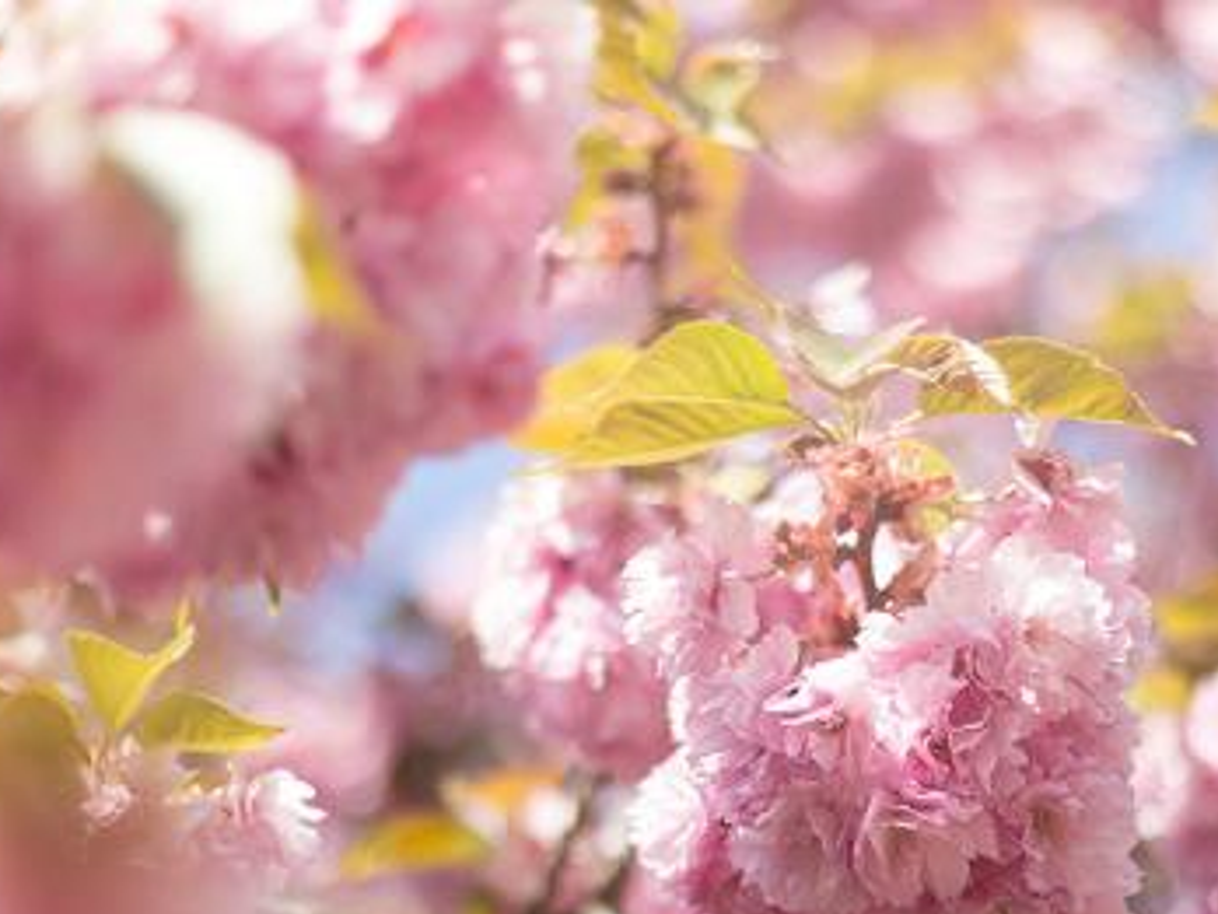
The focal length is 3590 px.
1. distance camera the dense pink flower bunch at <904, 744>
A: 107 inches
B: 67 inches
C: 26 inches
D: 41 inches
C
